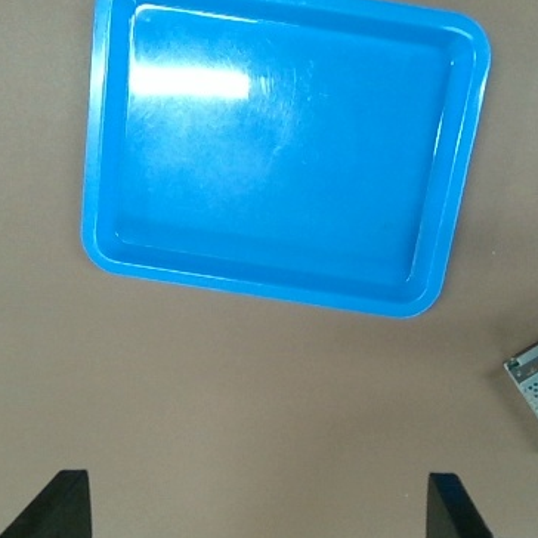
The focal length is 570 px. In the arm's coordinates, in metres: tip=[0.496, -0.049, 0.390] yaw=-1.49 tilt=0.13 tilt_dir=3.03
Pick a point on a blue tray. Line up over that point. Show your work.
Blue tray: at (281, 141)
Where the gripper would land: (293, 265)
Error right in the picture ≈ -0.009 m
Error up in the picture ≈ 0.116 m
Picture right, in the arm's axes = (cos(yaw), sin(yaw)) = (cos(-1.49), sin(-1.49)) = (0.081, -0.997)
Picture up, in the arm's axes = (-sin(yaw), cos(yaw)) = (0.997, 0.081)
Move = error right * picture right + error up * picture up = -0.009 * (0.081, -0.997) + 0.116 * (0.997, 0.081) = (0.115, 0.018) m
New position = tip + move = (0.496, -0.049) + (0.115, 0.018) = (0.611, -0.031) m
Distance to move = sqrt(0.115^2 + 0.018^2) = 0.116 m
Lined up to begin with (within 0.02 m)? 0.116 >= 0.02, so no
